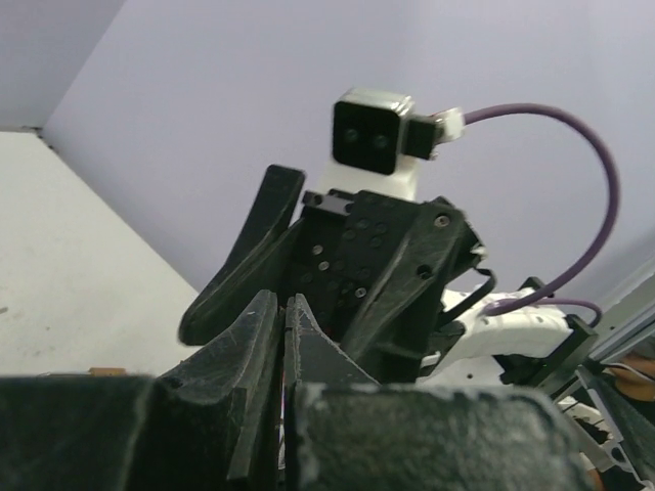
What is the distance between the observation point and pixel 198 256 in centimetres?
87.2

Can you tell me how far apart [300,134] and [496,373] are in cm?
51.0

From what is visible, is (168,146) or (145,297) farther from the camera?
(168,146)

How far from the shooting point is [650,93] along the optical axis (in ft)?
2.505

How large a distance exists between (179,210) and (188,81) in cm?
24.3

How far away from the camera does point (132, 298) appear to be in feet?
2.190

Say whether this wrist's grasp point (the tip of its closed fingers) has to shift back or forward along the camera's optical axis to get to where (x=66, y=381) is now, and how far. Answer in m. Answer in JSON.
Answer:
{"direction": "back", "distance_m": 0.116}

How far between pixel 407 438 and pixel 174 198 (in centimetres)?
88.6

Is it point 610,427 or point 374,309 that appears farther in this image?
point 610,427

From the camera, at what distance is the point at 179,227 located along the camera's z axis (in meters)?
0.865

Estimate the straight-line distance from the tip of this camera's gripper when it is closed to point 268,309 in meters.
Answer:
0.027

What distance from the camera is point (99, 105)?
0.842 meters

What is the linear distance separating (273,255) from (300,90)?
2.076ft

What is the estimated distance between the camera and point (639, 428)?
0.699m

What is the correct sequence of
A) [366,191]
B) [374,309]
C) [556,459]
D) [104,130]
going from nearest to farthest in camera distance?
[556,459], [374,309], [366,191], [104,130]

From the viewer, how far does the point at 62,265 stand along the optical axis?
607 mm

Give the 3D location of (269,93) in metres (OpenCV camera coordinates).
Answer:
(-0.105, -0.274, 0.796)

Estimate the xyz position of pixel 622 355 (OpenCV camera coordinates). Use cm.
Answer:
(48.5, 18.1, 75.3)

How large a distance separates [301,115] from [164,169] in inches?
11.38

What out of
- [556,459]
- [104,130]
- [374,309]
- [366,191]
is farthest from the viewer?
[104,130]

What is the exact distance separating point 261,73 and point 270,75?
0.017 meters

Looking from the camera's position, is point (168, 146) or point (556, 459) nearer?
point (556, 459)

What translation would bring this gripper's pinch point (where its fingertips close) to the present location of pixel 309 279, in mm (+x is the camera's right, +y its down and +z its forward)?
(5, 0, 94)

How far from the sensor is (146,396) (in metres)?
0.036

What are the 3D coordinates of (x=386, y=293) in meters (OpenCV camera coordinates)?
(0.025, 0.021, 0.196)

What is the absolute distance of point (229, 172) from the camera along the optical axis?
833 mm

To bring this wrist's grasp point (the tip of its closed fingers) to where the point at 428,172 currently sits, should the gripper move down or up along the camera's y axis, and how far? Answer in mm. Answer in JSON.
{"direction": "up", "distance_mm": 151}
